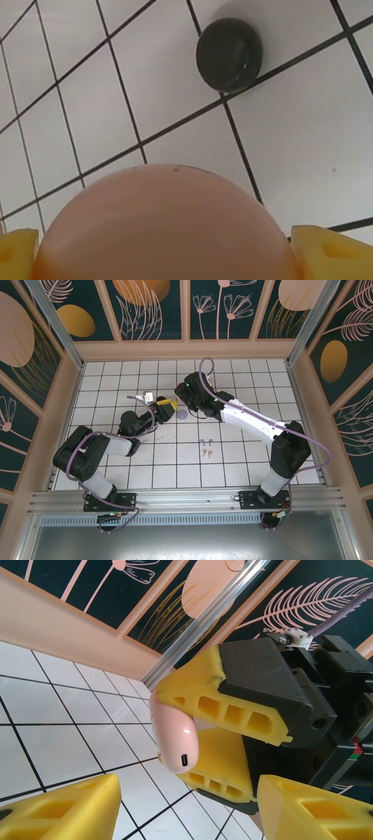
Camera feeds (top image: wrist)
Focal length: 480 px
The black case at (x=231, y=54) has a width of 4.7 centimeters.
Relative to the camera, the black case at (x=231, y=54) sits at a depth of 30.7 centimeters.
